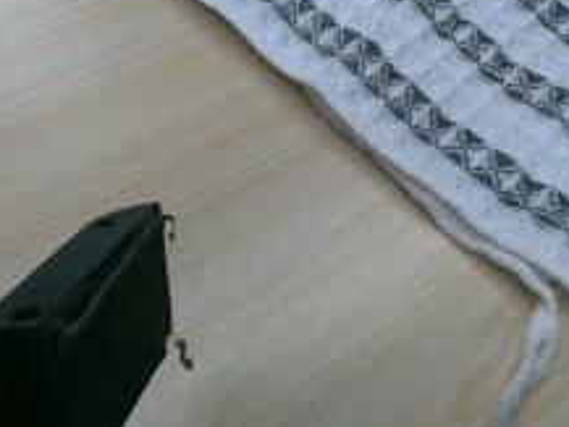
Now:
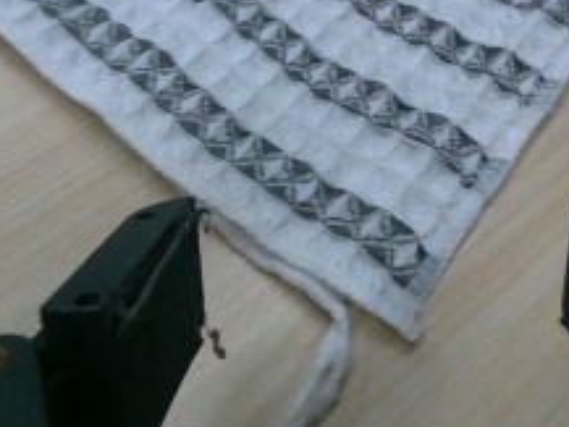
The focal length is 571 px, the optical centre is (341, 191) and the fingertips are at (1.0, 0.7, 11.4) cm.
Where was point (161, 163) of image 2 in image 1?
[374, 141]
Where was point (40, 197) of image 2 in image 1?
[259, 161]
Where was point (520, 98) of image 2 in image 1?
out of view
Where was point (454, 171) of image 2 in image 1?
out of view
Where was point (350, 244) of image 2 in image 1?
[559, 233]
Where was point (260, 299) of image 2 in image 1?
[464, 277]
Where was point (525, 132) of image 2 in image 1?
out of view
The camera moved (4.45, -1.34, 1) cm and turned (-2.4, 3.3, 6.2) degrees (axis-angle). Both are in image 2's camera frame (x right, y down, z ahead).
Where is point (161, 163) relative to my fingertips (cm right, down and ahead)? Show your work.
Match in image 1: (374, 141)
Lens distortion: small
Corrected for the turn = (374, 141) rotated by (2.4, -3.3, -6.2) degrees = (334, 115)
Disparity in x = 334 − 161 = 173 px
Pixels from centre = 334 − 341 = -7 px
Depth = (focal length × move right − pixels from centre × move ahead) / disparity = (571 × 4.45 − (-7) × 1) / 173 = (2540.95 − (-7)) / 173 = 2547.95 / 173 = 14.7 cm
Right of the camera = (x − centre x) × depth / focal length = (161 − 341) × 14.7 / 571 = -4.6 cm
Down from the camera = (y − centre y) × depth / focal length = (163 − 191) × 14.7 / 571 = -0.7 cm
From the fingertips = (right, down, depth) − fingertips = (-4.6, -0.7, 14.7) − (1.0, 0.7, 11.4) = (-5.6, -1.4, 3.3) cm
Between the fingers? no
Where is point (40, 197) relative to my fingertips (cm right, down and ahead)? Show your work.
Match in image 1: (259, 161)
Lens distortion: small
Corrected for the turn = (259, 161) rotated by (2.4, -3.3, -6.2) degrees = (221, 148)
Disparity in x = 221 − 40 = 181 px
Pixels from centre = 221 − 341 = -120 px
Depth = (focal length × move right − pixels from centre × move ahead) / disparity = (571 × 4.45 − (-120) × 1) / 181 = (2540.95 − (-120)) / 181 = 2660.95 / 181 = 14.7 cm
Right of the camera = (x − centre x) × depth / focal length = (40 − 341) × 14.7 / 571 = -7.7 cm
Down from the camera = (y − centre y) × depth / focal length = (197 − 191) × 14.7 / 571 = 0.2 cm
From the fingertips = (right, down, depth) − fingertips = (-7.7, 0.2, 14.7) − (1.0, 0.7, 11.4) = (-8.7, -0.5, 3.3) cm
Between the fingers? no
